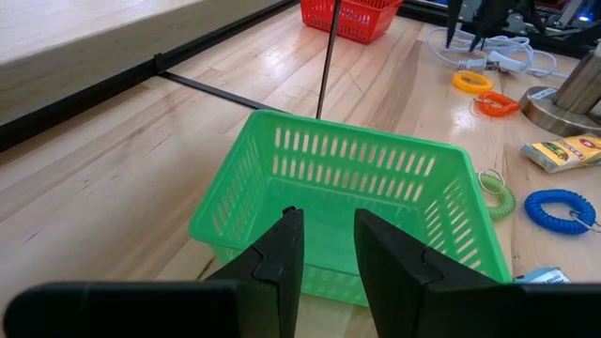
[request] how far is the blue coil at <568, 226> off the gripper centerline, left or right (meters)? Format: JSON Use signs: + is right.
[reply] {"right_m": 0.200}
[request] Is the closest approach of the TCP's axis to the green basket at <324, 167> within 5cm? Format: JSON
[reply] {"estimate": true}
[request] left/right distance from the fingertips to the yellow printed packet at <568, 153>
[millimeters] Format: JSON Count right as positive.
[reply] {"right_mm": 247}
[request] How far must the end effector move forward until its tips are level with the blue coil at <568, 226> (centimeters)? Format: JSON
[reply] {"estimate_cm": 11.4}
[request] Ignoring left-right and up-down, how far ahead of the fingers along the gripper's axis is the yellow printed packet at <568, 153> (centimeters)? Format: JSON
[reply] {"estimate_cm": 18.4}
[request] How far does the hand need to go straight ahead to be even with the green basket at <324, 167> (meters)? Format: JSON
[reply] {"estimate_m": 0.127}
